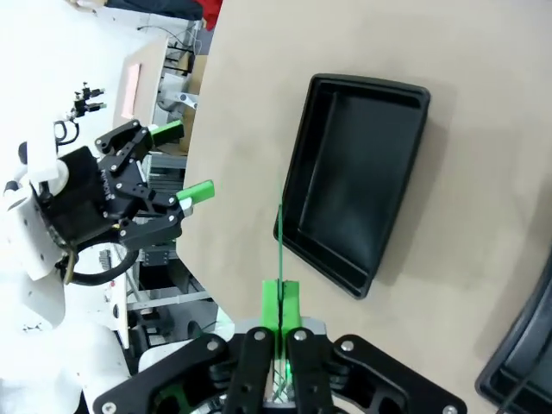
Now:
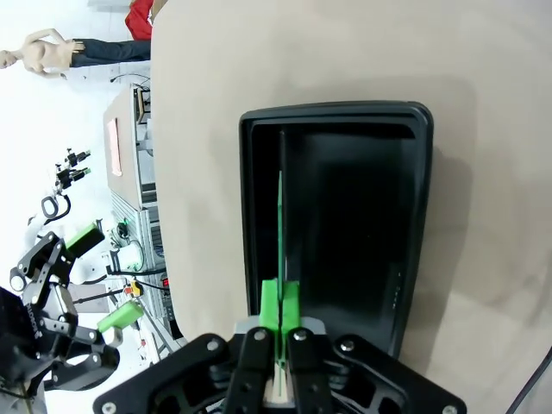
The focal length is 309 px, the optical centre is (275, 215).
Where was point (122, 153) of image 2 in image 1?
[139, 98]
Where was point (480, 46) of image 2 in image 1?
[466, 69]
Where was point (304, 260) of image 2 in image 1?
[329, 178]
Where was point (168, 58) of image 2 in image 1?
[240, 21]
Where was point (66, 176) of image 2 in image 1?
[83, 105]
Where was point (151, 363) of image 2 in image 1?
[115, 308]
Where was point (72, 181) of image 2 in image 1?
[87, 112]
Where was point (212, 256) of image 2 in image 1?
[242, 179]
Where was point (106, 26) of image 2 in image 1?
out of view
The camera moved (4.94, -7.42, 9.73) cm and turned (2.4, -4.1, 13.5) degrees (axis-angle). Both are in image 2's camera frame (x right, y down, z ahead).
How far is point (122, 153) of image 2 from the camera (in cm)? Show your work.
Same point in image 1: (139, 98)
Lens distortion: too large to triangulate
Depth by eye: about 146.6 cm
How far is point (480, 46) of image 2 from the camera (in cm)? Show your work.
Same point in image 1: (466, 69)
Lens distortion: too large to triangulate
Depth by eye: about 10.5 cm
